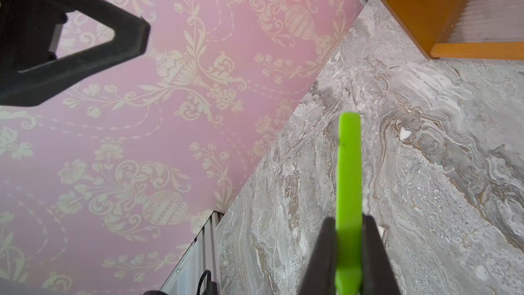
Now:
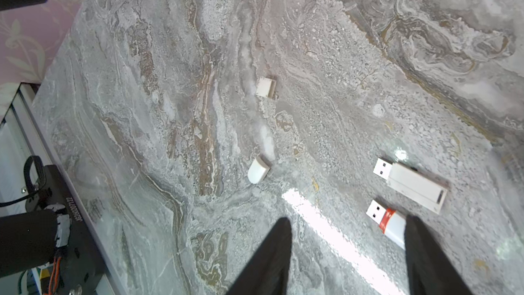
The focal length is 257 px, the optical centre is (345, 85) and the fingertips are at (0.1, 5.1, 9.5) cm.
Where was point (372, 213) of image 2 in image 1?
out of view
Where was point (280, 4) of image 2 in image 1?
[393, 165]
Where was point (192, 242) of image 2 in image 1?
out of view
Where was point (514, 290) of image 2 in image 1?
out of view
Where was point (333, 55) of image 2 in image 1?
[435, 212]
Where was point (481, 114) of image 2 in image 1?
out of view
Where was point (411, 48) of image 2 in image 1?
[507, 211]
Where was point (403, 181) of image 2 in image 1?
out of view
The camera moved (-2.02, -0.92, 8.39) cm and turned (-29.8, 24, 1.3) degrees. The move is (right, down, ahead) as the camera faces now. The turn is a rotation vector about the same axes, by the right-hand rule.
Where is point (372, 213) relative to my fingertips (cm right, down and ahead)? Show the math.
In image 1: out of view, so can't triangulate
Estimated depth ≈ 19.7 cm
Right of the camera ≈ 2.1 cm
Down from the camera ≈ 9.1 cm
Offset = (right, down, depth) - fingertips = (2.1, 9.1, 19.7) - (0.1, 5.1, 9.5) = (2.0, 4.0, 10.2) cm
Would the fingertips close on that exact spot? no
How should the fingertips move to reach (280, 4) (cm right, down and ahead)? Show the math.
In image 1: (393, 165)
Lens distortion: small, but non-square pixels can throw off triangulation
Estimated depth ≈ 27.4 cm
Right of the camera ≈ -6.9 cm
Down from the camera ≈ -8.1 cm
Offset = (right, down, depth) - fingertips = (-6.9, -8.1, 27.4) - (0.1, 5.1, 9.5) = (-7.0, -13.2, 17.9) cm
Would the fingertips close on that exact spot? no
